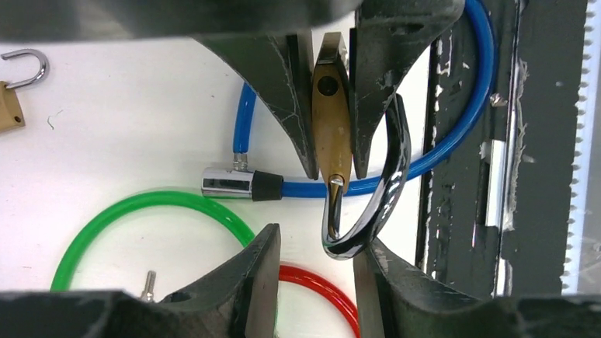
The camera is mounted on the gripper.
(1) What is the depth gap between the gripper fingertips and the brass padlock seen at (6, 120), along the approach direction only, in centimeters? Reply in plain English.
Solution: Along the gripper's pointing direction, the brass padlock seen at (6, 120) lies ahead of the fingertips by 13.0cm.
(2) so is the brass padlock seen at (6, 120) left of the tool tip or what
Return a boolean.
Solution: true
